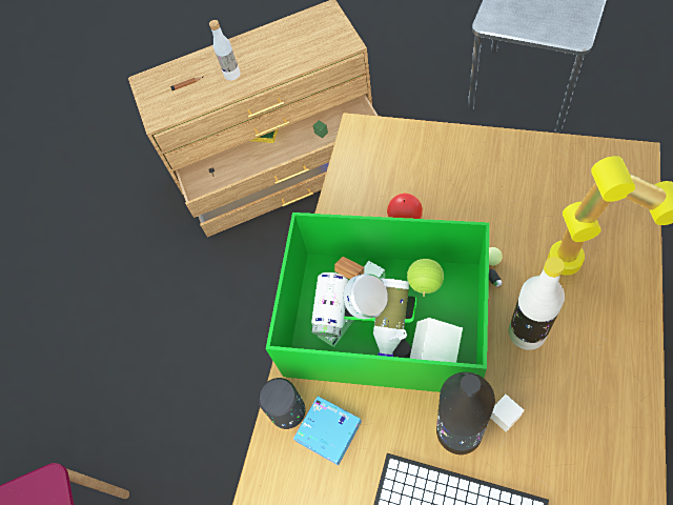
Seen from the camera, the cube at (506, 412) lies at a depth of 1.16 m.
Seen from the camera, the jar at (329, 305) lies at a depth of 1.23 m.
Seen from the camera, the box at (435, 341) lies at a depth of 1.19 m.
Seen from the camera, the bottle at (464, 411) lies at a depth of 0.96 m.
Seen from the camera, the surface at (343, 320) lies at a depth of 1.24 m.
